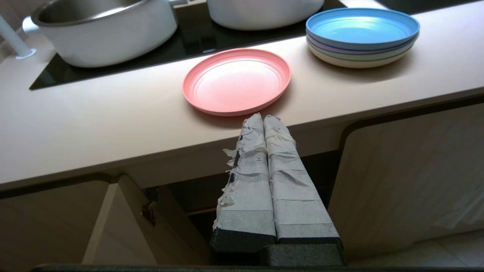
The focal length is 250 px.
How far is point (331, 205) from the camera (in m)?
0.591
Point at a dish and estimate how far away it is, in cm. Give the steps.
Location: (237, 80)
Opposite edges: (182, 87), (290, 77)
Span in the image = sqrt((290 - 182)**2 + (87 - 77)**2) = 108 px
True span ~ 19.3 cm
Distance from the camera = focal length * true span / span in the image = 250 * 19.3 / 108 = 44.7 cm
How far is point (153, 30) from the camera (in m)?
0.551
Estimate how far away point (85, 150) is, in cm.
39.5
